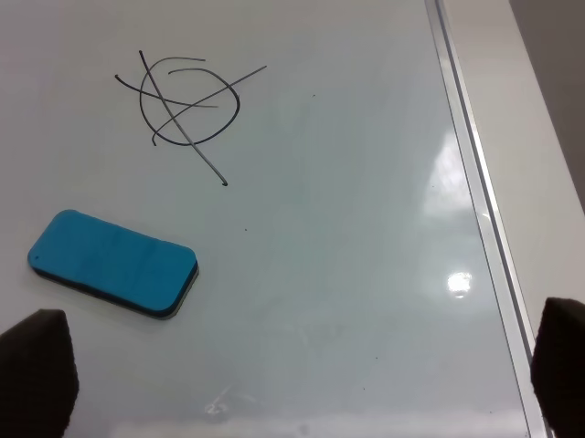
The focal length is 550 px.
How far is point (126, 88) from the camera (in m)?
0.494
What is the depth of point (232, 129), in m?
0.476
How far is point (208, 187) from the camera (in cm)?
44.3
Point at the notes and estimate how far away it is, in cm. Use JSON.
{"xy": [187, 113], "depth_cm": 48.2}
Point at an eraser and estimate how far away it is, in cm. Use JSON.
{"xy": [114, 263], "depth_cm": 37.8}
